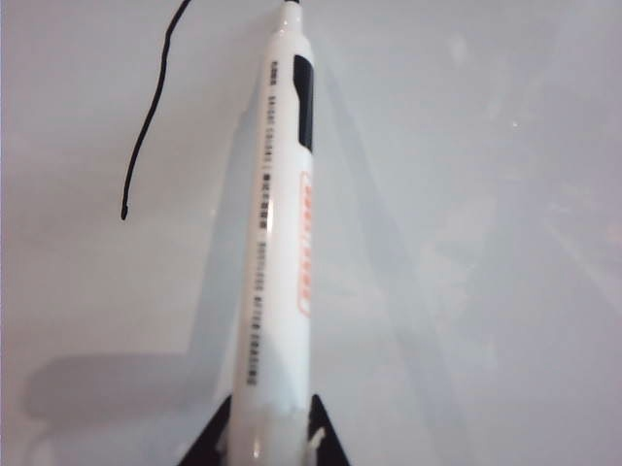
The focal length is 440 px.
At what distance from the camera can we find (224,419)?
8.8 cm

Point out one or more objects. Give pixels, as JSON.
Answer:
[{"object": "marker pen", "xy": [283, 243]}]

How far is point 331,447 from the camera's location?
0.082m
